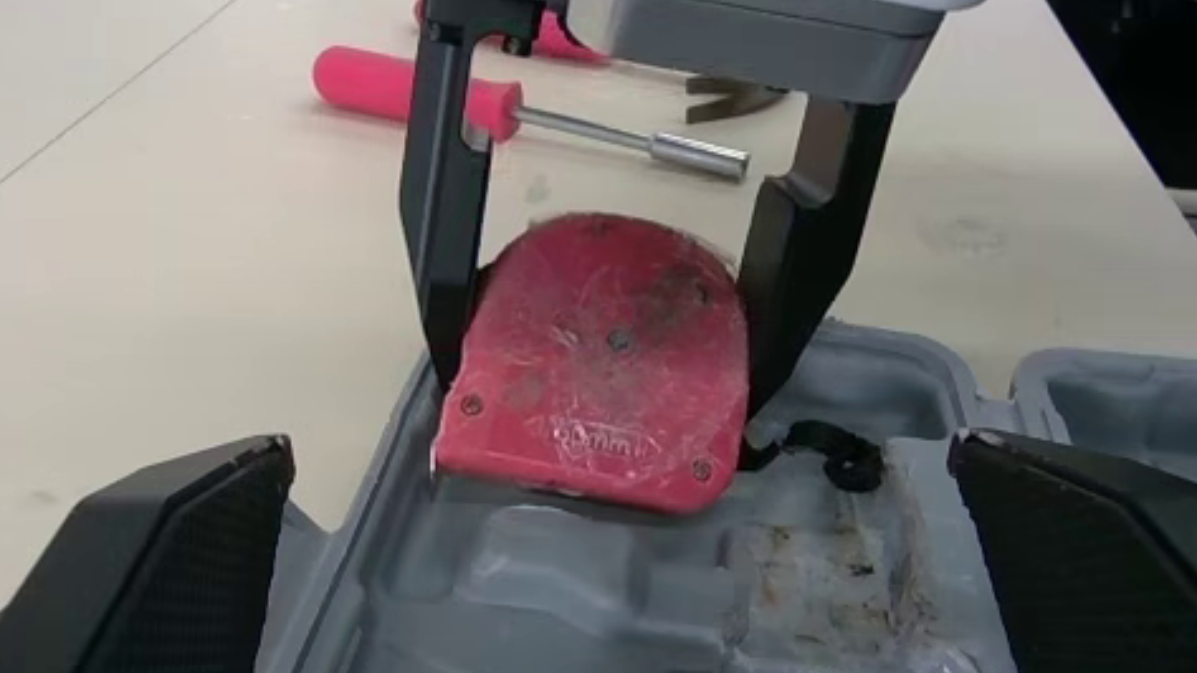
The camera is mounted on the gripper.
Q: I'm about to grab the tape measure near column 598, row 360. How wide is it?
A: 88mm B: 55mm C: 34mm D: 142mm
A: B
